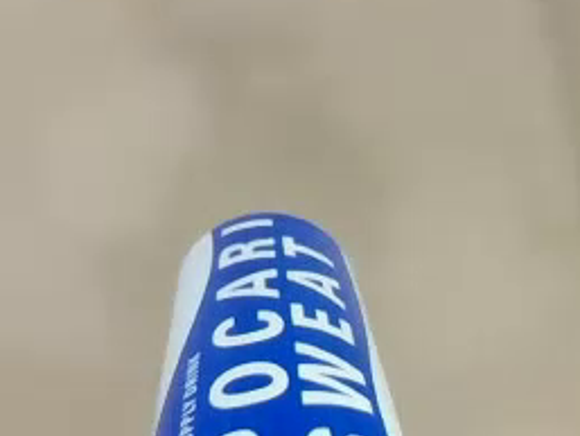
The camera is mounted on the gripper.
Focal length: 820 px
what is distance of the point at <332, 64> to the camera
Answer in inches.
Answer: Roughly 17.7 inches.
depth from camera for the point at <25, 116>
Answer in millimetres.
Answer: The camera is 430 millimetres from the point at <25, 116>.
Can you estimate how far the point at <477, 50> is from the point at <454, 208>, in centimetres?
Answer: 9.3 centimetres
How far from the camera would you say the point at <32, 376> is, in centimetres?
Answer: Around 44.5 centimetres.
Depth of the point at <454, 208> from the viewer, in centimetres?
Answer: Roughly 46.9 centimetres from the viewpoint.
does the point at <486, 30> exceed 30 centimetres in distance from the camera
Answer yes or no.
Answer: Yes.
